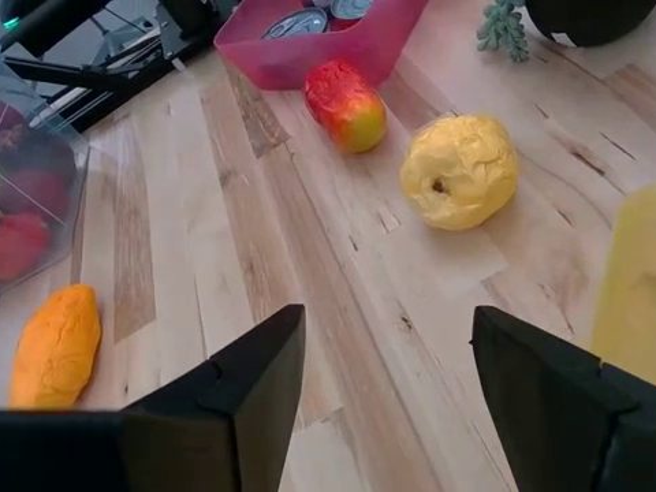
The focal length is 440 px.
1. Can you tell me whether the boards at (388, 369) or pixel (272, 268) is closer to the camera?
The boards at (388, 369).
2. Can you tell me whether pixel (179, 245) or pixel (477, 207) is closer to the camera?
Pixel (477, 207).
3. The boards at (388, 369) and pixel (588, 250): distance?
0.137 m.
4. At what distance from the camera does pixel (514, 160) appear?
0.259 m.
